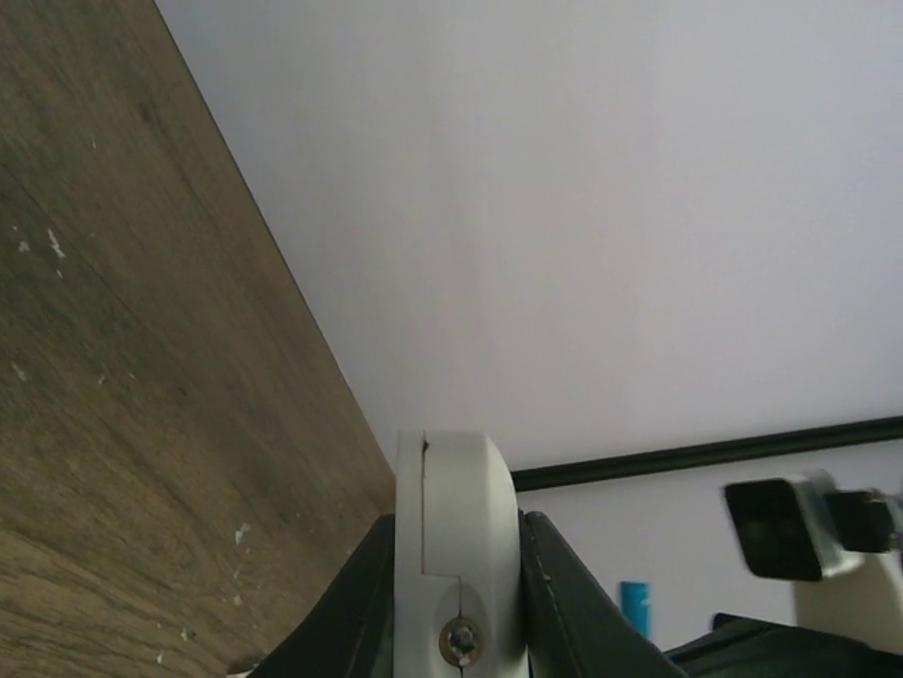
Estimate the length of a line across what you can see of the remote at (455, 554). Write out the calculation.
True size ≈ 1.8 cm
Opposite edges: (395, 554), (519, 554)
Size in the image = 519 - 395 = 124 px
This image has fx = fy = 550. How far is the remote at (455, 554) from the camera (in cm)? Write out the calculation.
Distance = focal length · true size / size in the image = 550 · 1.8 / 124 = 8.0 cm
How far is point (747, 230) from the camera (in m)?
0.645
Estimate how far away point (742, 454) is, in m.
0.952
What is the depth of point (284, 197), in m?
0.576
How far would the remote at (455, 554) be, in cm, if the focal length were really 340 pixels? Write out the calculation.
Distance = focal length · true size / size in the image = 340 · 1.8 / 124 = 4.9 cm
